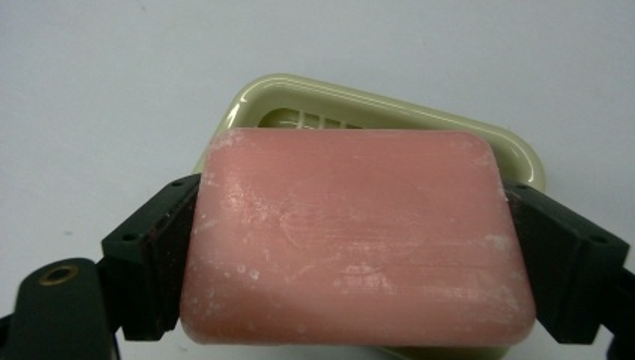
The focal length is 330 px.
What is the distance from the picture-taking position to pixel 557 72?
16.1 centimetres

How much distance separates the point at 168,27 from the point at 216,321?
0.691ft

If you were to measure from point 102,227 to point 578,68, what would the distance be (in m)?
0.252

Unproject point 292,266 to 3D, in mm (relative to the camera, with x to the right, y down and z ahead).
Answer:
(-5, 17, 66)

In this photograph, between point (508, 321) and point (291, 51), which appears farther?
point (291, 51)

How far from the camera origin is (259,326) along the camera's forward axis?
63mm

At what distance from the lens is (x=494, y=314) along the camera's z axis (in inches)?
2.46

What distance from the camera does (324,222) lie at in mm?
70

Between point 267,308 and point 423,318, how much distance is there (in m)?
0.030

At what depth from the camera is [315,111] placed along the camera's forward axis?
0.469 feet

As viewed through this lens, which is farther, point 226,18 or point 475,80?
point 226,18

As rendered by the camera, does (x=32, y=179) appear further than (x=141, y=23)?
No

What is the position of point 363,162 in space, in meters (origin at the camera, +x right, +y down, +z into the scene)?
(0.011, -0.004, 0.078)

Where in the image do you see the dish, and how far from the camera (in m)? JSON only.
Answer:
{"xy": [300, 98], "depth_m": 0.140}

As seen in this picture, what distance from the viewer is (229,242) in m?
0.069

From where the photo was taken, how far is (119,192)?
0.558 feet

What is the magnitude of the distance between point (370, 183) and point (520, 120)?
4.74 inches

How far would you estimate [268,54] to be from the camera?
19.1 centimetres
